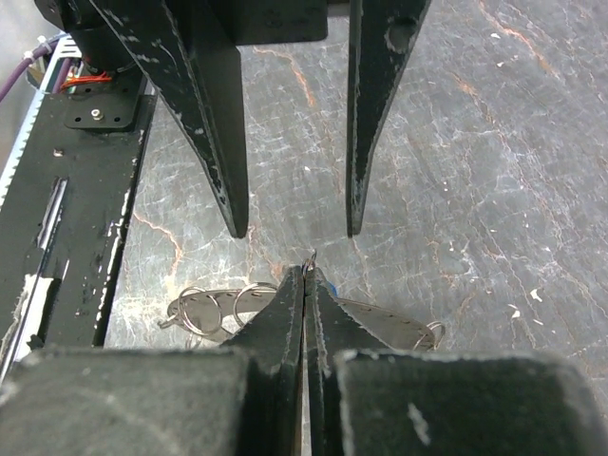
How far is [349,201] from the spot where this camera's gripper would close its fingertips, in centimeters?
3.1

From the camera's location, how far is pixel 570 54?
0.46 m

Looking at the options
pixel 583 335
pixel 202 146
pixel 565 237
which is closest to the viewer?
pixel 202 146

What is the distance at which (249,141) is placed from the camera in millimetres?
411

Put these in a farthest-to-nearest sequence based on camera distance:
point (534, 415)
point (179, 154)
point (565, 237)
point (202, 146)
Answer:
point (179, 154), point (565, 237), point (202, 146), point (534, 415)

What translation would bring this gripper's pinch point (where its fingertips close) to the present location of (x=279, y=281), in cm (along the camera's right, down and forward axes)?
(-2.1, 2.8, 19.5)

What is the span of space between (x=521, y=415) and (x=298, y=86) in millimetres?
445

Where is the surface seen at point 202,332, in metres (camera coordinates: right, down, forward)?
(-0.079, 0.082, 0.322)

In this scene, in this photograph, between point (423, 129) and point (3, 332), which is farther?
point (423, 129)

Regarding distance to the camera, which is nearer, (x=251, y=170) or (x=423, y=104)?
(x=251, y=170)

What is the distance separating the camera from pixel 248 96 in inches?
17.23

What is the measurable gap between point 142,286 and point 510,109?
398 mm

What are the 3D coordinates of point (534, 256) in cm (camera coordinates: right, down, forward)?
(19.9, 2.4, 35.0)

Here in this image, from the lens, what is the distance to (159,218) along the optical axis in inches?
14.71

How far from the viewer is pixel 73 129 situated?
0.42 meters

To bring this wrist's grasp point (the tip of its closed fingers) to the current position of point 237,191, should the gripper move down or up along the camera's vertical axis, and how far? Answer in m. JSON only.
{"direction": "up", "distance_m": 0.031}

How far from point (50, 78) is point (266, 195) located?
290 mm

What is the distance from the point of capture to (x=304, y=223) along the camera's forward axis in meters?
0.37

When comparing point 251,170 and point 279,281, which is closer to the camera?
point 279,281

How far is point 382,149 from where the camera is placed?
403 mm

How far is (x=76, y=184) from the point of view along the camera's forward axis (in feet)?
1.27

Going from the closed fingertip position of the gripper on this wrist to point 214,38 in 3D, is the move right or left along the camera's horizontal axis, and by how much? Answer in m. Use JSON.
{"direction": "left", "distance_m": 0.030}

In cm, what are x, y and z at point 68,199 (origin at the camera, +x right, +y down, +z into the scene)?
(-21.8, -2.6, 38.2)

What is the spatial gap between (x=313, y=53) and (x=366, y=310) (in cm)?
29.9

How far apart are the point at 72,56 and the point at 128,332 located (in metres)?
0.34

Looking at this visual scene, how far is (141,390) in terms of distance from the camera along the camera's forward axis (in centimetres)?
3.2

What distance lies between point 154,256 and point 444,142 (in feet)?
0.97
